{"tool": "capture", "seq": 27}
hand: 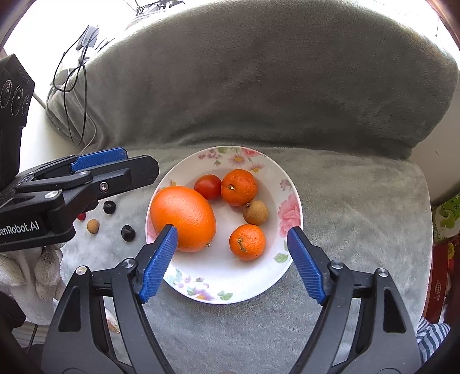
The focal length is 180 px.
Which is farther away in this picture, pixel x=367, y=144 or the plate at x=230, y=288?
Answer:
Pixel x=367, y=144
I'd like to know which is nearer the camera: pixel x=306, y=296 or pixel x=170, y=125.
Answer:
Pixel x=306, y=296
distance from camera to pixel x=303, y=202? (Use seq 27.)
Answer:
19.5 cm
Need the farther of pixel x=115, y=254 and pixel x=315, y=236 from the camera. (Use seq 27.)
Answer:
Pixel x=115, y=254
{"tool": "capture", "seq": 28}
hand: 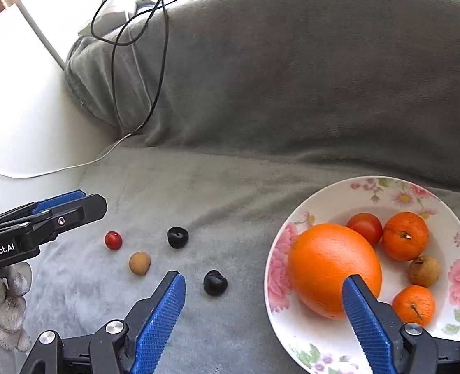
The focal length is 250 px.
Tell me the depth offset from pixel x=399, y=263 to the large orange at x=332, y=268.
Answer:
-2.7 cm
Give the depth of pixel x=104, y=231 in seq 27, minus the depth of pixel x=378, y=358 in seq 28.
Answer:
19.1 cm
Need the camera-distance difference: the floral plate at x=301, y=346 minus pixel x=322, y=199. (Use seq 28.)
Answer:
-6.0 cm
